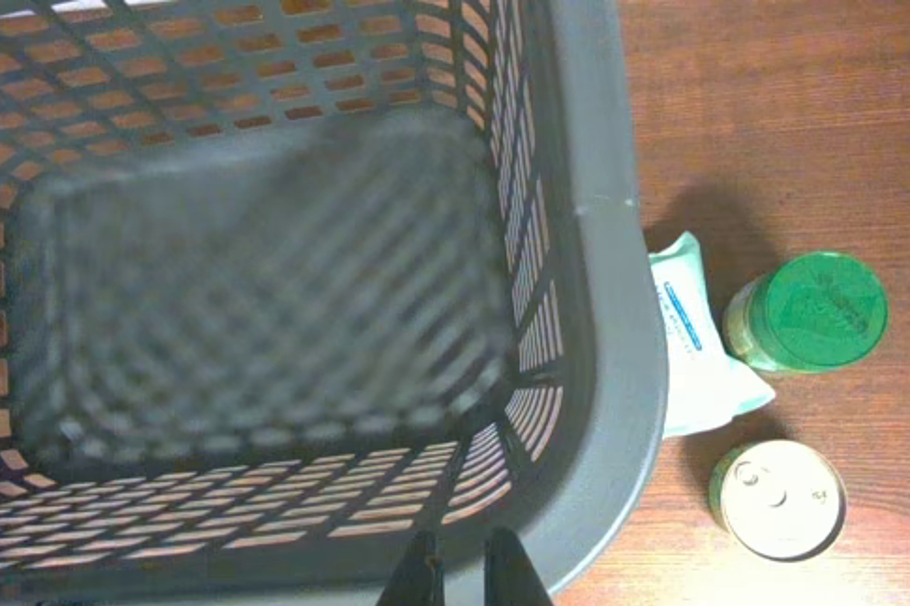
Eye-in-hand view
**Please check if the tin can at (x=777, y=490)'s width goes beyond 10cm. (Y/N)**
N

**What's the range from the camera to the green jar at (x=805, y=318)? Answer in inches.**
13.3in

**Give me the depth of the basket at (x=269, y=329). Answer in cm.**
42.6cm

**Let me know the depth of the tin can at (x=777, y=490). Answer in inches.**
14.8in

